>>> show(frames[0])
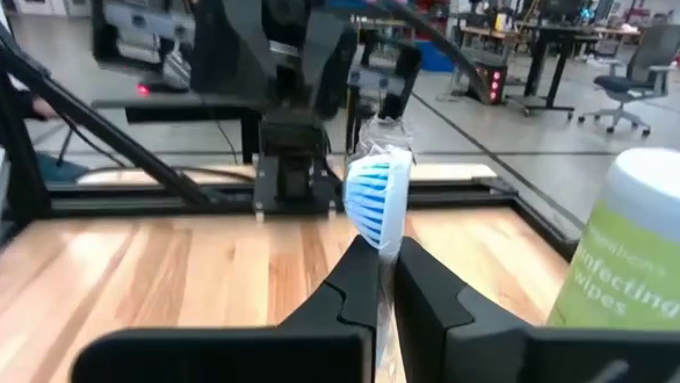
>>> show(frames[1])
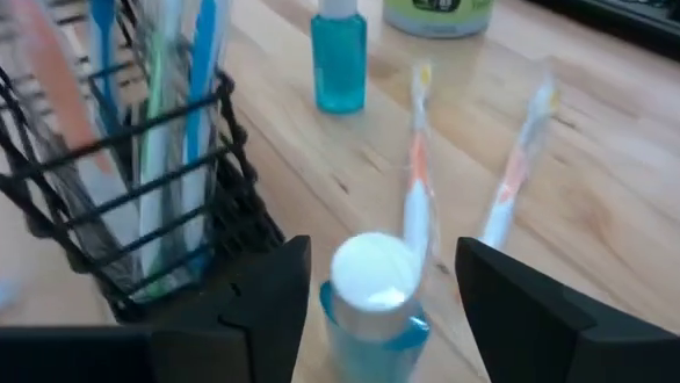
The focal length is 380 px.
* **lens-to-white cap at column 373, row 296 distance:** 98 mm
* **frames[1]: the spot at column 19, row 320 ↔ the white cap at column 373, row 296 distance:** 184 mm
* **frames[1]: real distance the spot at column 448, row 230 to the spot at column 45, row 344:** 193 mm
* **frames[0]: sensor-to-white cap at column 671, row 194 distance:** 226 mm
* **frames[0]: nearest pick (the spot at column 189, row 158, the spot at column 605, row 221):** the spot at column 605, row 221
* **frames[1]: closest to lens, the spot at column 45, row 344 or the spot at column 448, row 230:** the spot at column 45, row 344
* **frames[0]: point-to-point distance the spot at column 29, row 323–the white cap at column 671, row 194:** 545 mm
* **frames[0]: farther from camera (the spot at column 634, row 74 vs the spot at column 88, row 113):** the spot at column 634, row 74
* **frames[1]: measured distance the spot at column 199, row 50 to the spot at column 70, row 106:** 45 mm
